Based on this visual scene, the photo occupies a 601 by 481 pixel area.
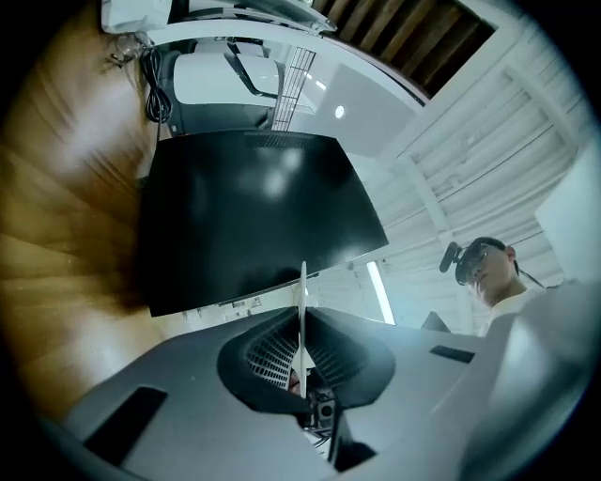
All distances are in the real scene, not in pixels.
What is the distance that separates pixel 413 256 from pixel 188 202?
2.821m

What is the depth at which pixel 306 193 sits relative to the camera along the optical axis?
300 mm

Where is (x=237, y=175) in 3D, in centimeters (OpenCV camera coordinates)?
(-12.7, -13.3, 25.9)

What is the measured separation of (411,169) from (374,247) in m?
2.191

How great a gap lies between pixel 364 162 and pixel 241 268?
2.226m

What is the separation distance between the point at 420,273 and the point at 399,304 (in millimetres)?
877

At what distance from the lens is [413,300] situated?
2.115m

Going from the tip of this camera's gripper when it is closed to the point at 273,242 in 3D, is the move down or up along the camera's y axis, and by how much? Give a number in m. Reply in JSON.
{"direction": "up", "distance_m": 0.050}

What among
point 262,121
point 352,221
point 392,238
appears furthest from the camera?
point 392,238

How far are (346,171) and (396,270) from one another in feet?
9.048

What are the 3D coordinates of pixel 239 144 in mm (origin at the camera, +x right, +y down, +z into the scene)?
(-141, -227, 282)

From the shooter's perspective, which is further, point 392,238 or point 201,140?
point 392,238

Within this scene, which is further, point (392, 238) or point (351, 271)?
point (351, 271)

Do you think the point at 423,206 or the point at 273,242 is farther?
the point at 423,206

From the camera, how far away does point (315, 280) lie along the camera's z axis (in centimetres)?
577.7

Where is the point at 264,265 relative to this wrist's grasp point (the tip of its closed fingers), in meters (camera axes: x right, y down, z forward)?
(-0.068, -0.012, 0.123)

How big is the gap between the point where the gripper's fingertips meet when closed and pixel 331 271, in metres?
4.691

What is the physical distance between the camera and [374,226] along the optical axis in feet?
1.116

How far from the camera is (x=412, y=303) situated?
2136 millimetres

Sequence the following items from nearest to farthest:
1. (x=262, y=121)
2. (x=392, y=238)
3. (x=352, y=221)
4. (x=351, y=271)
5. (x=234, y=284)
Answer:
1. (x=234, y=284)
2. (x=352, y=221)
3. (x=262, y=121)
4. (x=392, y=238)
5. (x=351, y=271)

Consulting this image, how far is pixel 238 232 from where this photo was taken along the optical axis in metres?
0.234

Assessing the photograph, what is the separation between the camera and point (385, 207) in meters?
2.357

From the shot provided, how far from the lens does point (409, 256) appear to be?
2106 millimetres

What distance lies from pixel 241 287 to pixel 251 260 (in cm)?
4.7

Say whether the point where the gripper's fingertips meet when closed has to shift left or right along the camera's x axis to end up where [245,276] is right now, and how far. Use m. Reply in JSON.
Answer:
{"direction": "left", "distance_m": 0.096}

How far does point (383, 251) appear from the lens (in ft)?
8.541

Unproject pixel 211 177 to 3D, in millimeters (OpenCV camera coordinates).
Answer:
(-174, -126, 241)
